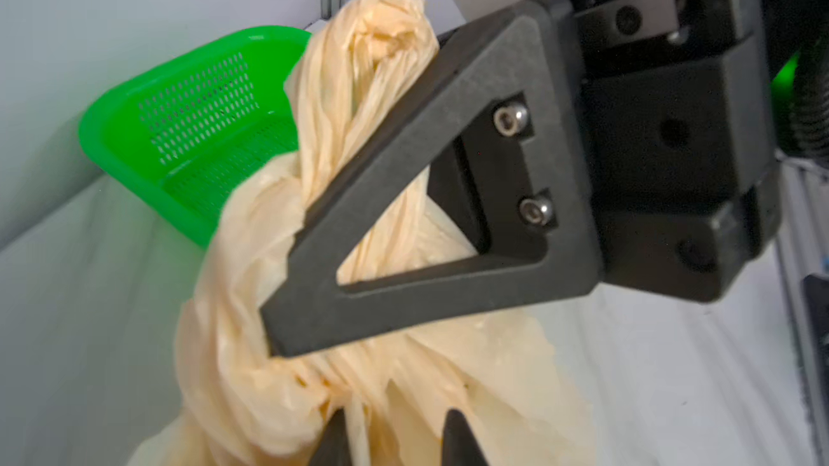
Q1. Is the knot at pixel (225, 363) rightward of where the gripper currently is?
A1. Nope

